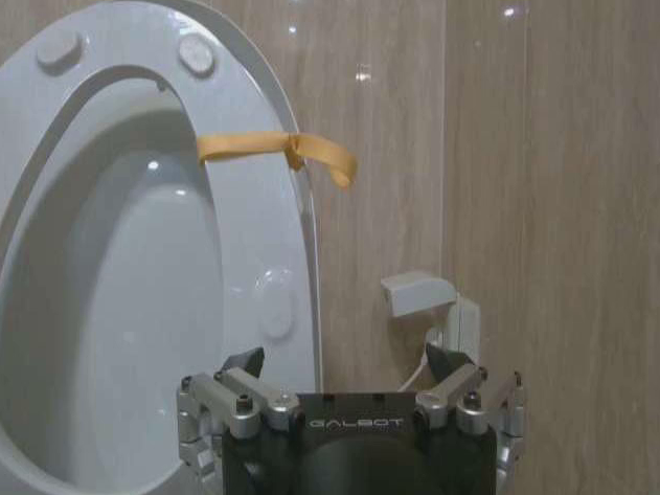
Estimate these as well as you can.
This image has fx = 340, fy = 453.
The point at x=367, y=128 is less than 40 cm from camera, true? No
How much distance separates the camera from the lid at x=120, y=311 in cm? 35.8 cm
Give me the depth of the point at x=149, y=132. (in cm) 36.4 cm
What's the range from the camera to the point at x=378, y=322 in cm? 54.5 cm
